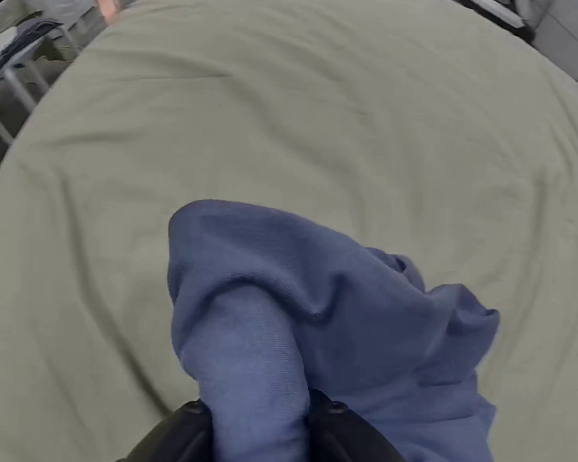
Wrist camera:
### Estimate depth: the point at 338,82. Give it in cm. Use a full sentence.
The point at 338,82 lies at roughly 28.2 centimetres from the camera.

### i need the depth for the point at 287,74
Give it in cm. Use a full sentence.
The camera sees the point at 287,74 at a depth of 28.2 centimetres.

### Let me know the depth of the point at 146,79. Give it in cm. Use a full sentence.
In this image, the depth of the point at 146,79 is roughly 27.1 centimetres.

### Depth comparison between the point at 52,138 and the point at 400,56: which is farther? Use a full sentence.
Between the point at 52,138 and the point at 400,56, the greater distance from the camera belongs to the point at 400,56.

